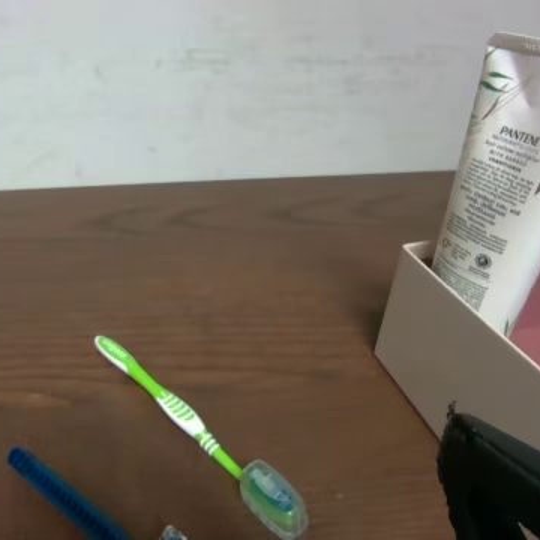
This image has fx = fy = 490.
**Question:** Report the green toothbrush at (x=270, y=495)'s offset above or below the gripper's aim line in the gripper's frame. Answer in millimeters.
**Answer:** down by 130

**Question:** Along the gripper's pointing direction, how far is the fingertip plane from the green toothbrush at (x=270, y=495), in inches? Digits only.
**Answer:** 3.7

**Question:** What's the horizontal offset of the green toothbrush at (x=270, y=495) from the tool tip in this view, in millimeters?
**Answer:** right by 36

